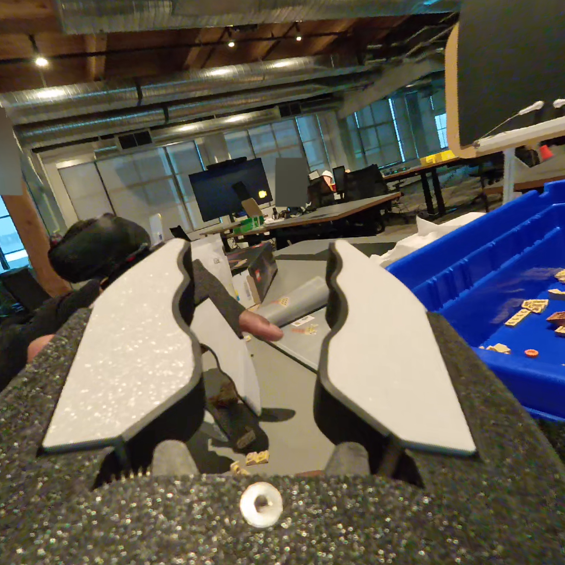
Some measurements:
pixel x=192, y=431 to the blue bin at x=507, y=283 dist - 35cm
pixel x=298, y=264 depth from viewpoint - 88cm
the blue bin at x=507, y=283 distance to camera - 34cm
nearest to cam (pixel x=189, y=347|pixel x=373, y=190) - pixel x=189, y=347
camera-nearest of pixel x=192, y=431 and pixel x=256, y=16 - pixel x=192, y=431
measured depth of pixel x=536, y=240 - 38cm
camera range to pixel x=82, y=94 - 418cm
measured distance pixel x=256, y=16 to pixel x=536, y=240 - 369cm
